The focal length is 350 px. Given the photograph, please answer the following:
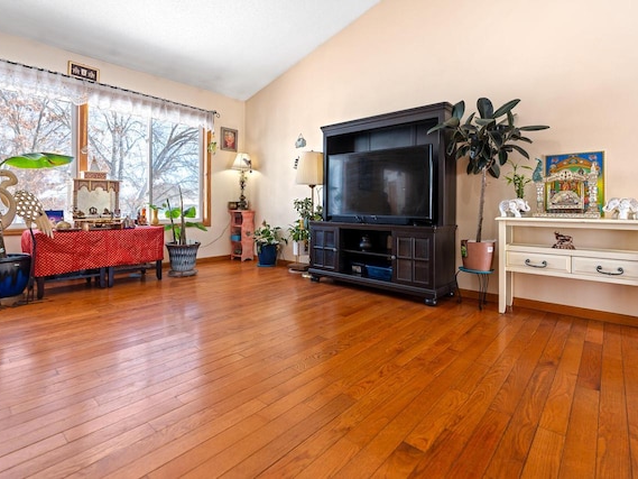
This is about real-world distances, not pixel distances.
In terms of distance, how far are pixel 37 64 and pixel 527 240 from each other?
5.20 meters

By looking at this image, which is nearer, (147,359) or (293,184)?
(147,359)

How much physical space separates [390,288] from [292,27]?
3.25 meters

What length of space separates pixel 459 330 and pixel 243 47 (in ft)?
13.3

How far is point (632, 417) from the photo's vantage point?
1.49m

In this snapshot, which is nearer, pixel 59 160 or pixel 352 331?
pixel 352 331

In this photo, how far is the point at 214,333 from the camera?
2.39 meters

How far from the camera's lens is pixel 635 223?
2.44m

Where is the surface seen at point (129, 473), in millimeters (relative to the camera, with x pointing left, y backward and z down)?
(592, -1085, 732)

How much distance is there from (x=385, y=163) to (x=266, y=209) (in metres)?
2.45

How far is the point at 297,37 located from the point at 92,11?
223 cm

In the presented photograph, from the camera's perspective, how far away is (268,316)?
110 inches

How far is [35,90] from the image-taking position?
3.59 m

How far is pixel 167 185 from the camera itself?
4935 millimetres

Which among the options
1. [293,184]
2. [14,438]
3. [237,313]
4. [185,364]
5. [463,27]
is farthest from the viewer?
[293,184]

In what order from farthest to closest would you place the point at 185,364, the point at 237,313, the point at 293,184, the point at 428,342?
the point at 293,184, the point at 237,313, the point at 428,342, the point at 185,364

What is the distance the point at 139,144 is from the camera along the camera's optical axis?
4614mm

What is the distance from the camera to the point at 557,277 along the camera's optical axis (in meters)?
3.08

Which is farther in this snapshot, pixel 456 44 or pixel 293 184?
pixel 293 184

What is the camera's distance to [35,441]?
4.05ft

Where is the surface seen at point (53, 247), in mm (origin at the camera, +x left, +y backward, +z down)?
(2540, -3292, 76)

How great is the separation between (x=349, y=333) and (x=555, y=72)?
9.04 feet

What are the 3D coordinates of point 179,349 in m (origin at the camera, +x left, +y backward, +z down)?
(0.84, -2.11, 0.66)
